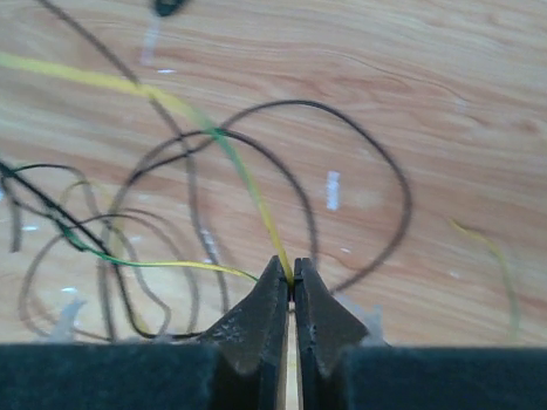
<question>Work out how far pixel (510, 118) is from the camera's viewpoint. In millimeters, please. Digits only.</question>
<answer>293</answer>
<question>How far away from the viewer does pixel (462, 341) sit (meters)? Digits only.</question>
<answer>0.268</answer>
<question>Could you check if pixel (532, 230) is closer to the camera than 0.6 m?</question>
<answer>Yes</answer>
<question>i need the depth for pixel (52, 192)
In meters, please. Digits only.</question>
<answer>0.341</answer>
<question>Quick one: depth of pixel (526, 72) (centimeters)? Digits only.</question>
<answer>29.9</answer>
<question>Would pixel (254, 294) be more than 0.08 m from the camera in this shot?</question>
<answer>Yes</answer>
